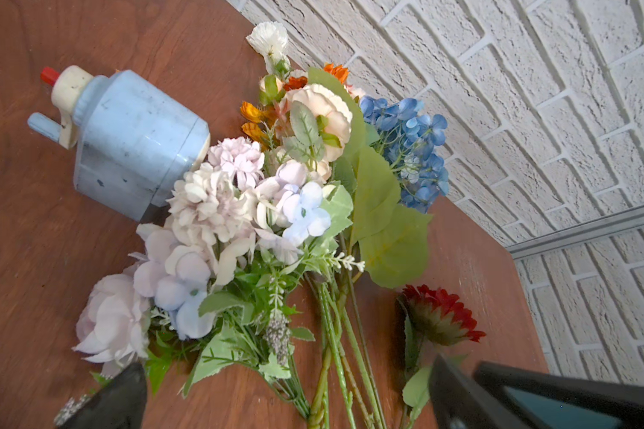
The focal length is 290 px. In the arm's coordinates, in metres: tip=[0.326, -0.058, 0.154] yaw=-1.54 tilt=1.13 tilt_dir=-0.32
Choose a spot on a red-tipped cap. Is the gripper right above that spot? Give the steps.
Red-tipped cap: at (68, 89)
Where the gripper would land: (159, 388)
Error right in the picture ~ -0.100 m
Error up in the picture ~ 0.132 m
Picture right, in the arm's axes = (cos(yaw), sin(yaw)) = (cos(-1.54), sin(-1.54)) = (0.031, -1.000)
Picture up, in the arm's axes = (-sin(yaw), cos(yaw)) = (1.000, 0.031)
Move = error right * picture right + error up * picture up = -0.100 * (0.031, -1.000) + 0.132 * (1.000, 0.031) = (0.129, 0.104) m
New position = tip + move = (0.326, -0.058) + (0.129, 0.104) = (0.455, 0.046) m
Length of the move = sqrt(0.129**2 + 0.104**2) = 0.166 m
Lined up (within 0.02 m)? 0.166 >= 0.02, so no
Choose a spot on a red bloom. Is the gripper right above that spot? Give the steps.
Red bloom: at (441, 315)
Where the gripper would land: (159, 388)
Error right in the picture ~ 0.299 m
Error up in the picture ~ 0.072 m
Picture right, in the arm's axes = (cos(yaw), sin(yaw)) = (cos(-1.54), sin(-1.54)) = (0.031, -1.000)
Picture up, in the arm's axes = (-sin(yaw), cos(yaw)) = (1.000, 0.031)
Move = error right * picture right + error up * picture up = 0.299 * (0.031, -1.000) + 0.072 * (1.000, 0.031) = (0.081, -0.297) m
New position = tip + move = (0.326, -0.058) + (0.081, -0.297) = (0.407, -0.355) m
Length of the move = sqrt(0.081**2 + (-0.297)**2) = 0.308 m
Lined up (within 0.02 m)? 0.308 >= 0.02, so no
